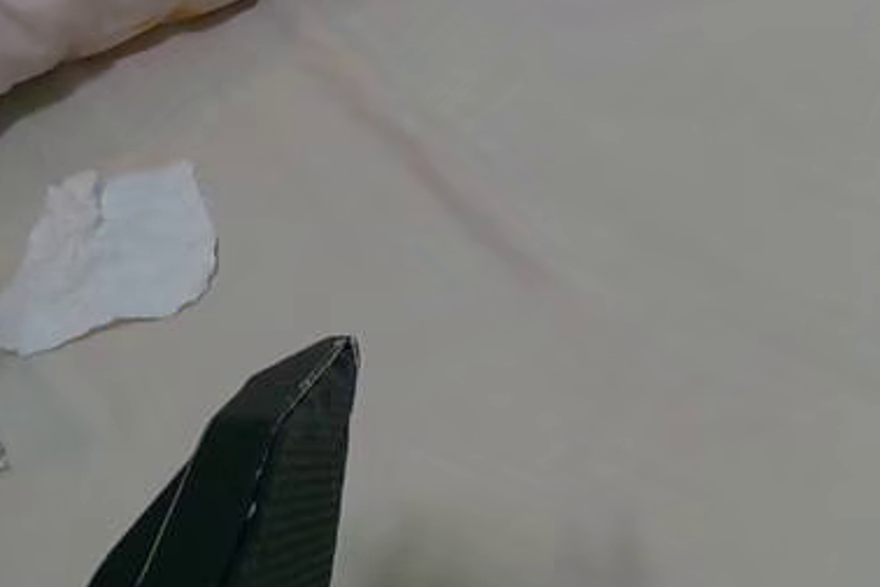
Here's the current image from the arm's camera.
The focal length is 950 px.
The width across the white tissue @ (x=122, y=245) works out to 8.8 cm.
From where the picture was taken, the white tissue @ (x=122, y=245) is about 44.3 cm away.
